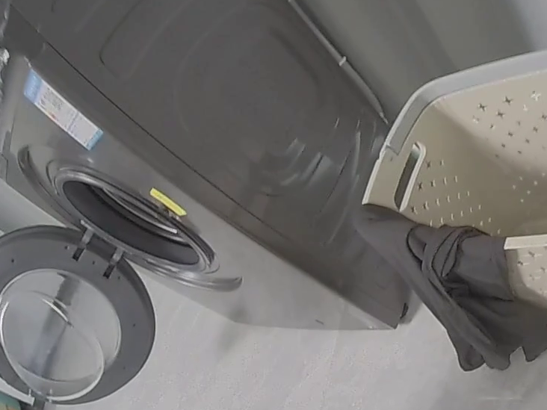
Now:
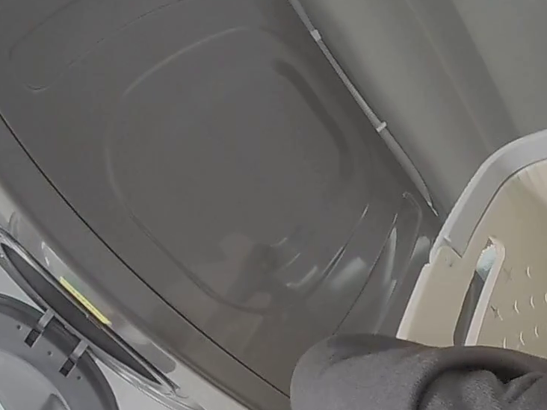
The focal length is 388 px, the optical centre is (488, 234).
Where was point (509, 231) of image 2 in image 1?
[429, 137]
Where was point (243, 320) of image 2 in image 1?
[269, 201]
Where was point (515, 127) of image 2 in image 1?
[445, 55]
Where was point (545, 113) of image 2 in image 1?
[470, 42]
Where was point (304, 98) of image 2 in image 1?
[288, 49]
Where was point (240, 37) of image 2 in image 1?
[241, 12]
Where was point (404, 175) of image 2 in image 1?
[362, 96]
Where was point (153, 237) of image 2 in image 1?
[213, 156]
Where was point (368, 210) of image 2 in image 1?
[338, 124]
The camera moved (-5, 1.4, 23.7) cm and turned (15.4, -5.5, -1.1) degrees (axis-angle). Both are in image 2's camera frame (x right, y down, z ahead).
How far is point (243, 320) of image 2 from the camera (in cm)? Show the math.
Same point in image 1: (269, 201)
Lens distortion: too large to triangulate
Depth by eye ≈ 30.7 cm
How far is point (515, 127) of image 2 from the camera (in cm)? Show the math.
Same point in image 1: (445, 55)
Lens distortion: too large to triangulate
Depth by eye ≈ 64.6 cm
